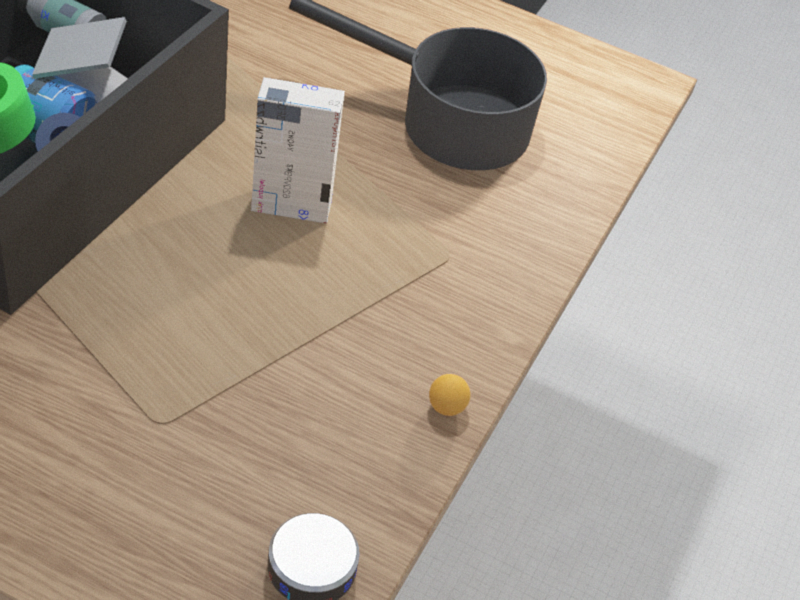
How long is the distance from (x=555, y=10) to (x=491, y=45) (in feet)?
5.299

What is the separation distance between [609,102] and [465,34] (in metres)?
0.226

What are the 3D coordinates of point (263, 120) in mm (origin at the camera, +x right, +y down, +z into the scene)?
(-151, -198, 1494)

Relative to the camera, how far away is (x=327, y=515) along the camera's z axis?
51.02 inches

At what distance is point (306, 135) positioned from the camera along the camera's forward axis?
1502mm

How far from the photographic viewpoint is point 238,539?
51.30 inches

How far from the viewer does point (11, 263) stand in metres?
1.403

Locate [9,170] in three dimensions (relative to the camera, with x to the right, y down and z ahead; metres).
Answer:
(-0.459, -0.152, 1.591)

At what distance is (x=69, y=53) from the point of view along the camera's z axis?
61.21 inches

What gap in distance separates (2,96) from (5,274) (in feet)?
0.770

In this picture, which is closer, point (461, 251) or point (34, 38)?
point (461, 251)

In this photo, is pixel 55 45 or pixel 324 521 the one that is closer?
pixel 324 521

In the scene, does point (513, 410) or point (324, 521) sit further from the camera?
point (513, 410)

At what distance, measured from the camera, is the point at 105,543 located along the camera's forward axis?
1283mm

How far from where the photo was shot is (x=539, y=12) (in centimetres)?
328.8

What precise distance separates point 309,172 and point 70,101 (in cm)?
28.0

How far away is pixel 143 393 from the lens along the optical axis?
1402mm

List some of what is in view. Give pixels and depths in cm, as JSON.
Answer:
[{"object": "ball", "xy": [449, 394], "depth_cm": 140.3}, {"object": "box", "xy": [296, 149], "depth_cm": 151.9}]
